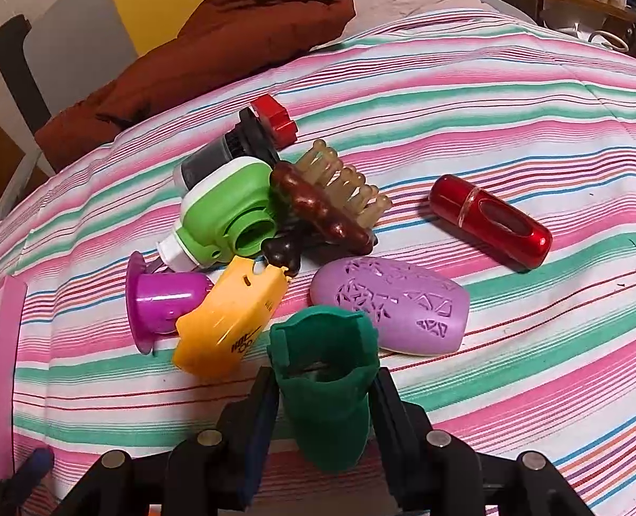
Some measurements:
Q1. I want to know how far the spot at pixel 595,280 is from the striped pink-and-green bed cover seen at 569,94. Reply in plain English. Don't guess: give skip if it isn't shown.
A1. Around 218 mm, point to point.

